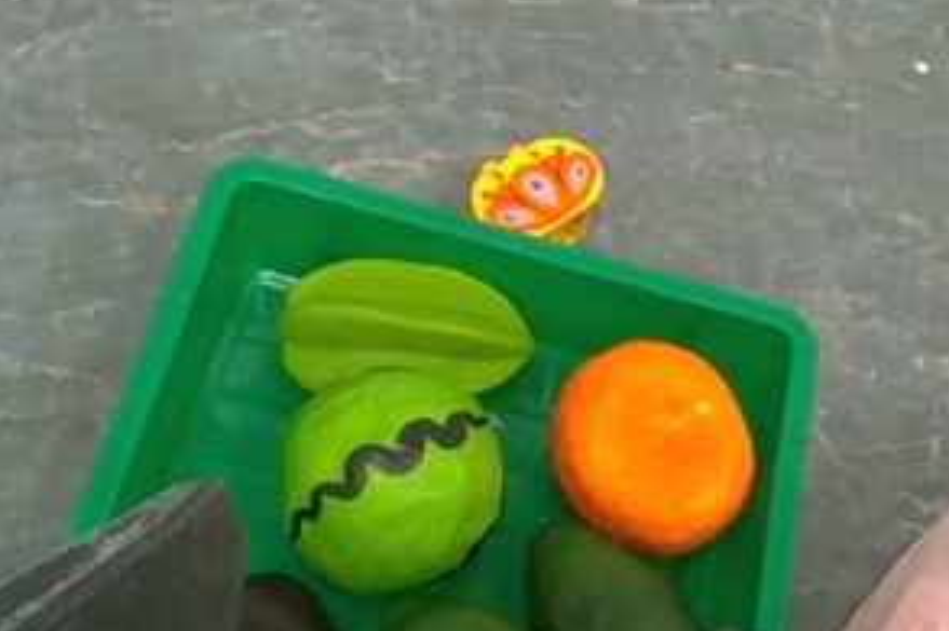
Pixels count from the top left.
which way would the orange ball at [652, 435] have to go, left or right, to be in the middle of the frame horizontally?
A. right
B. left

B

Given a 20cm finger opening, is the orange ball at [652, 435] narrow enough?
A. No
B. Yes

B

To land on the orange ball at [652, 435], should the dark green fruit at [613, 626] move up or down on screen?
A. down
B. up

B

